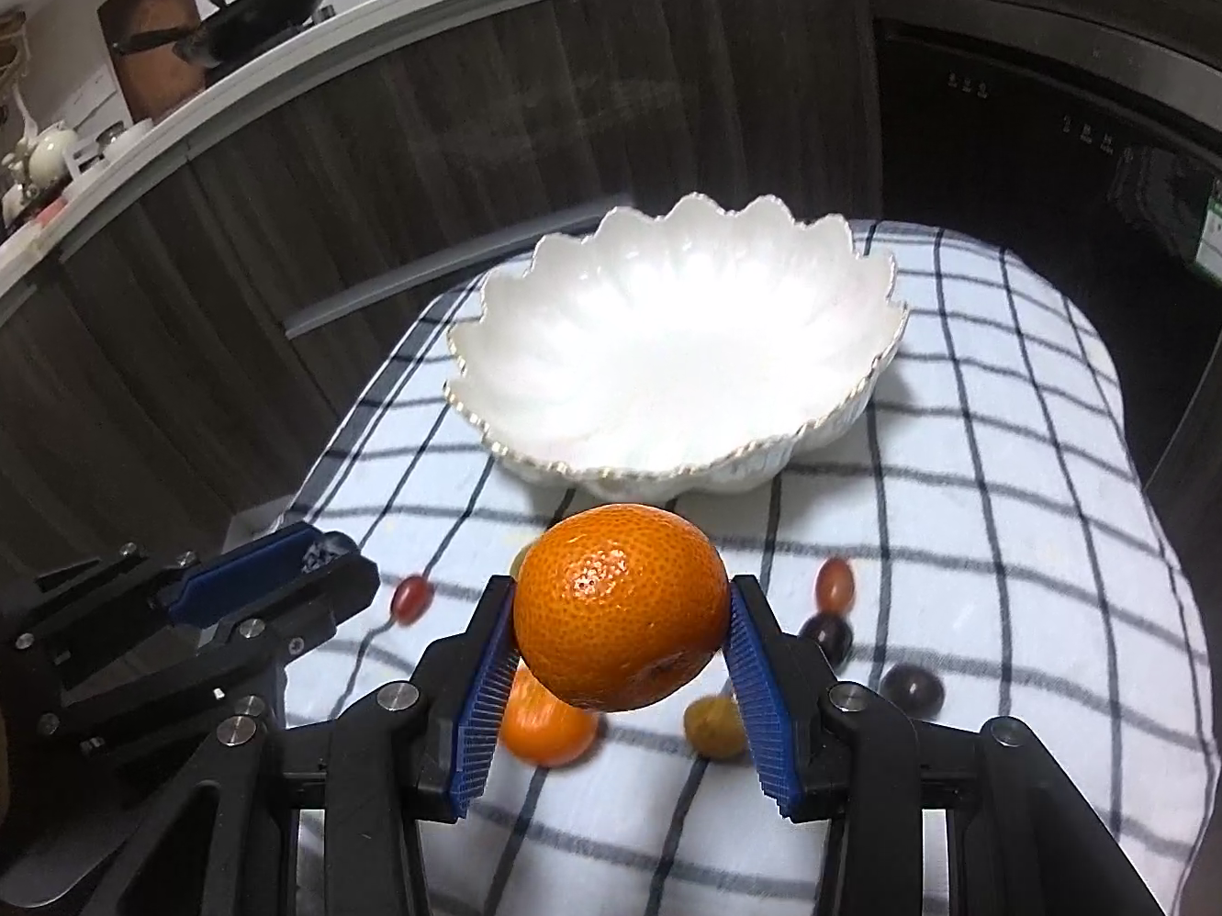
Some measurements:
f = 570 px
- Should the pan near x=233, y=30 go down or up in the frame in order to reach the orange near x=621, y=609?
- Down
- Which way along the image's horizontal axis does the cloth near x=982, y=502 need to go to meet the pan near x=233, y=30? Reply with left or right.
- Left
- What horizontal direction, left or right, takes the orange near x=621, y=609 to the cloth near x=982, y=502 in this picture?
- Right
- To get to the cloth near x=982, y=502, does the pan near x=233, y=30 need to travel up or down in the frame?
- Down
- With the gripper camera view in mind, would the orange near x=621, y=609 be wider than 7 centimeters? Answer yes or no.
- No
